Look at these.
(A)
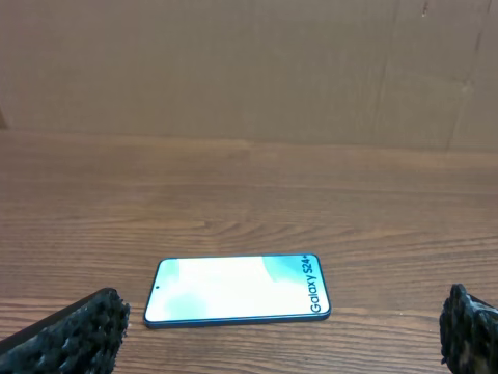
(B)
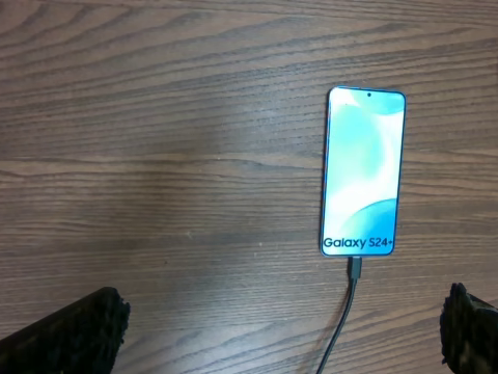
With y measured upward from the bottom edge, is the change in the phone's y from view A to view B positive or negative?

positive

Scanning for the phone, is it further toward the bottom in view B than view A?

no

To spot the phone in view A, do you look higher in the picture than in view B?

no

